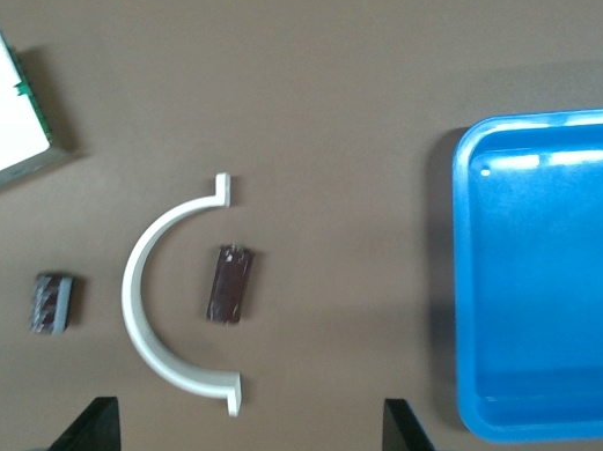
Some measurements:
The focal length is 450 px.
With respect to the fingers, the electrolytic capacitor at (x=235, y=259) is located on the left.
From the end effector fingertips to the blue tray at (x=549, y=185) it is 334mm.
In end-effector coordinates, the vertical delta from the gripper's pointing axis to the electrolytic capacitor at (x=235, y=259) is 40mm up.
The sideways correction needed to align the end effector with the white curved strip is 45mm left.
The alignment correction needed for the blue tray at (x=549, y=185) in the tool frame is 234mm right and 100mm up.
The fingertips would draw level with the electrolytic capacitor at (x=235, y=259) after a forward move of 205mm.
